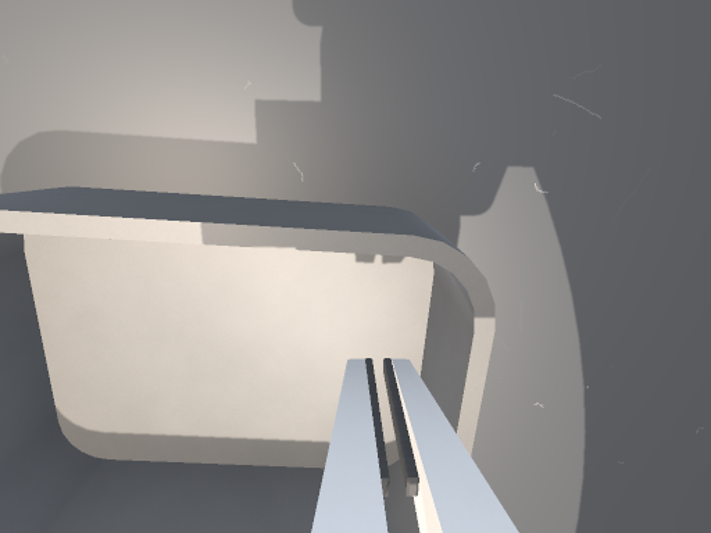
Prompt: Based on this photo, what's the distance between the spot at pixel (14,385) and the bin at (213,354) in inches? Answer in JSON.
Response: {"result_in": 2.9}

Prompt: How far away does the bin at (213,354) sit from the point where this was shot in inches? Answer in JSON.
Response: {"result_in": 6.2}

Prompt: Now determine: the spot at pixel (113,40) or the spot at pixel (643,411), which is farther from the camera? Answer in JSON.
Response: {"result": "spot at pixel (643,411)"}

Prompt: How far is the spot at pixel (671,176) from where the picture was taken in inches? Answer in JSON.
Response: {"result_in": 5.5}

Prompt: Please determine whether the spot at pixel (604,7) is closer to the camera than the spot at pixel (152,383). Answer in JSON.
Response: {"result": true}

Prompt: I want to know how far the spot at pixel (582,214) is from the camera. (in inches) Answer in JSON.
Response: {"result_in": 5.7}

Prompt: Using depth, how far is the spot at pixel (643,411) from the spot at pixel (152,383) in inches? Answer in JSON.
Response: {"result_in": 8.8}

